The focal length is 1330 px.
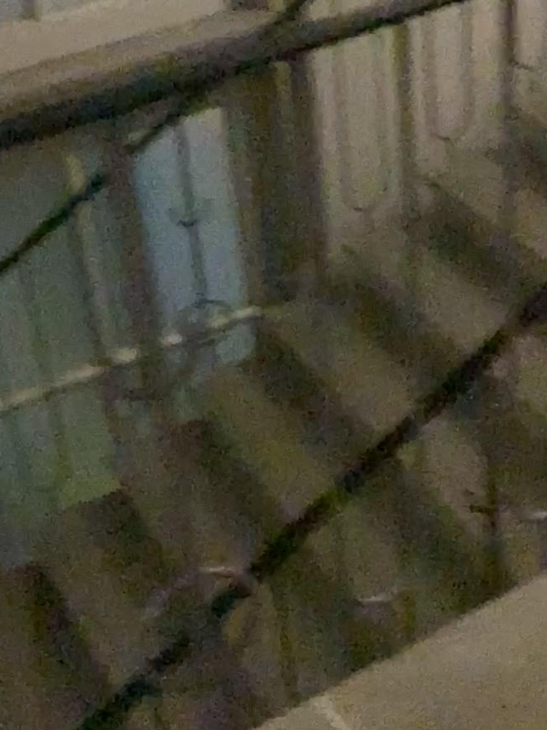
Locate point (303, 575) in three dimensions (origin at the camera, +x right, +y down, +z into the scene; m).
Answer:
(0.06, 0.43, 2.77)

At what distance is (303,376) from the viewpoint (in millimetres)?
4164

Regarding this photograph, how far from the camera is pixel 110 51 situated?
422cm

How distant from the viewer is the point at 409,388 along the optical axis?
3.91m

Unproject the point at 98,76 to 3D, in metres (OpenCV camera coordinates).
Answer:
(-0.53, -0.88, 4.00)

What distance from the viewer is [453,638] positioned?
192 centimetres

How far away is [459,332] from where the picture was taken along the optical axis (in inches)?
156

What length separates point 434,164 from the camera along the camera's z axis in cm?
443

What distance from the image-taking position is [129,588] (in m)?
4.08

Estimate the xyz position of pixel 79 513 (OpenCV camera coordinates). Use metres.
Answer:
(-0.62, 0.48, 4.28)

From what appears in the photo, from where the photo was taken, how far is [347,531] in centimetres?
274

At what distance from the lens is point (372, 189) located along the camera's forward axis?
457cm
